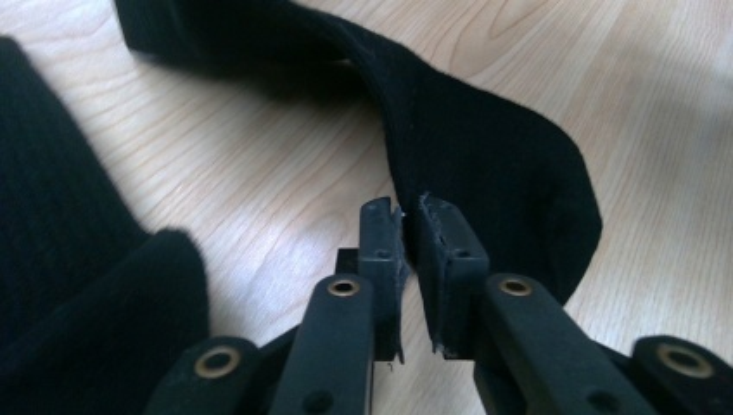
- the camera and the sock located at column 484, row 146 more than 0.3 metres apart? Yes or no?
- No.
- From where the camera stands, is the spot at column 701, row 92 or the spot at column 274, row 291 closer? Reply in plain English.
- The spot at column 274, row 291 is nearer the lens.
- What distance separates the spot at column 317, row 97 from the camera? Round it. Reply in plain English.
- It's roughly 0.14 metres from the lens.
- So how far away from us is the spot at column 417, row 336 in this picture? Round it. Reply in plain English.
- It's 0.11 metres away.
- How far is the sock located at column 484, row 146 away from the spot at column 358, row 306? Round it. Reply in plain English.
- Somewhere around 0.09 metres.
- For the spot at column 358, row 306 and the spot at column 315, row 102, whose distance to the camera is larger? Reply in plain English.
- The spot at column 315, row 102 is more distant.
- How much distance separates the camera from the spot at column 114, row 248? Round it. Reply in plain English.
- 0.08 metres.
